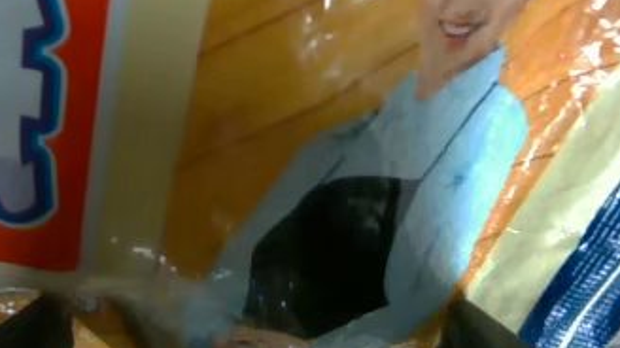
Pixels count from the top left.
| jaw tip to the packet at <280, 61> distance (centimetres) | 5 |
